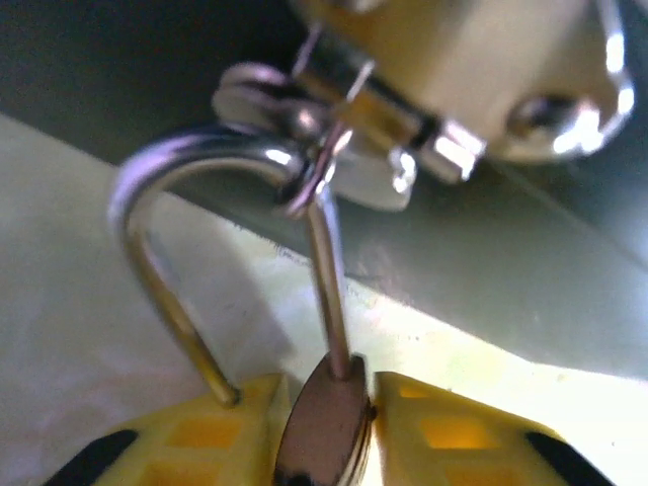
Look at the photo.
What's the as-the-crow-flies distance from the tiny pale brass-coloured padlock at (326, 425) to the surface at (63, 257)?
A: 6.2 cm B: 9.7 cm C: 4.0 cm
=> A: 6.2 cm
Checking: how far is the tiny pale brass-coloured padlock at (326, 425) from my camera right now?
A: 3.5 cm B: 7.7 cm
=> B: 7.7 cm
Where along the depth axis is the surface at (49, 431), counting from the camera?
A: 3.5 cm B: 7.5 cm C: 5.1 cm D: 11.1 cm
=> B: 7.5 cm
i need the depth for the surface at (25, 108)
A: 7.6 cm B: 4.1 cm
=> A: 7.6 cm
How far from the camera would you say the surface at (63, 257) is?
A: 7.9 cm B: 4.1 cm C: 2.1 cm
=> A: 7.9 cm
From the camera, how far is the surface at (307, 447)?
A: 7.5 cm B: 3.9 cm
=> A: 7.5 cm
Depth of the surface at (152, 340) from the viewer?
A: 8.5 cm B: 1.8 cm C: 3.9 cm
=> A: 8.5 cm
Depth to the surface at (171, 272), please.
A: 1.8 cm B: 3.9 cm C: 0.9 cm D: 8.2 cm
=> D: 8.2 cm
